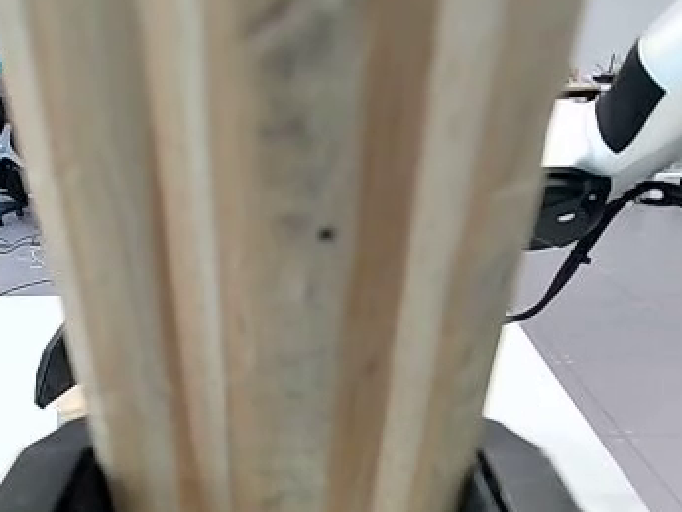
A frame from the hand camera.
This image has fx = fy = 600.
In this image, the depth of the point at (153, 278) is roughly 5.8 cm.
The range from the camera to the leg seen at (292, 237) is 5.8 cm.
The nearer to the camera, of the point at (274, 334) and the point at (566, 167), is the point at (274, 334).
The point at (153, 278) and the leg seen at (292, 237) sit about 1.4 cm from each other.
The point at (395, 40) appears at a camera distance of 5.5 cm.
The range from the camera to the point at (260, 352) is 6.0 cm.
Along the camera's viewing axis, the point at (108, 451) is 6.5 cm out.
